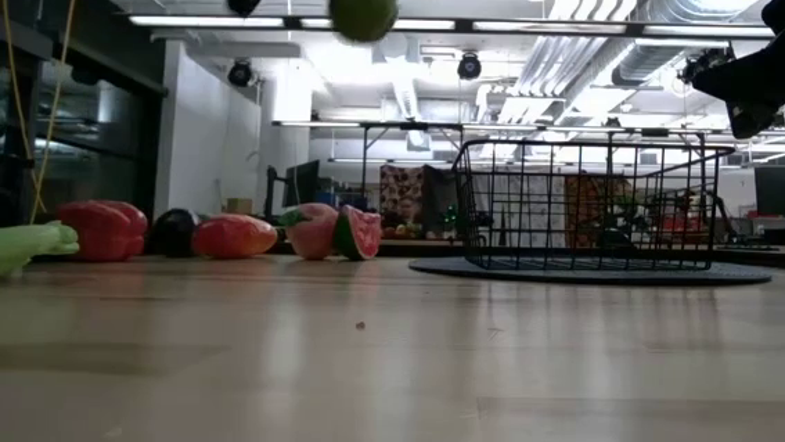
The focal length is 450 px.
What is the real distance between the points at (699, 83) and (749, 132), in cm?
10.4
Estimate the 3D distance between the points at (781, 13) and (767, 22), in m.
0.016
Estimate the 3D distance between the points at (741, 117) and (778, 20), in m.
0.098
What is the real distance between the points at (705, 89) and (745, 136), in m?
0.109
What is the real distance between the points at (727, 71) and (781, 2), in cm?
9.3
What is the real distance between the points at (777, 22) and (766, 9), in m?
0.017
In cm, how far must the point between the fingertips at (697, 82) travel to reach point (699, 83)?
0.5
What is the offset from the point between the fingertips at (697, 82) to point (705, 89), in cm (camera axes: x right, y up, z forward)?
0.6, -0.7, -0.3
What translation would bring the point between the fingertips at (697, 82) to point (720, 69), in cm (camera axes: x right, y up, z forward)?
1.5, 0.9, -0.9
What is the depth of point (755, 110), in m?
0.404
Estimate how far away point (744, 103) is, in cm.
39.8
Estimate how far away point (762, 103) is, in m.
0.396
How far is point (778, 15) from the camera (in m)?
0.415
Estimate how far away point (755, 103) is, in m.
0.395
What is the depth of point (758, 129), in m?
0.442
